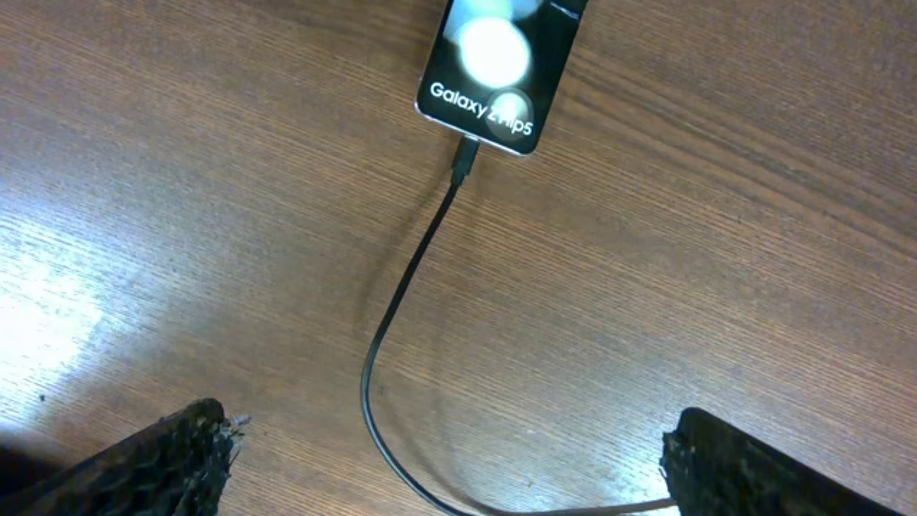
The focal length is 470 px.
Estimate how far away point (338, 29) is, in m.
0.263
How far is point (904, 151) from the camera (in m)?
0.260
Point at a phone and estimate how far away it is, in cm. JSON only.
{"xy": [505, 37], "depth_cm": 25.2}
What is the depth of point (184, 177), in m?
0.272
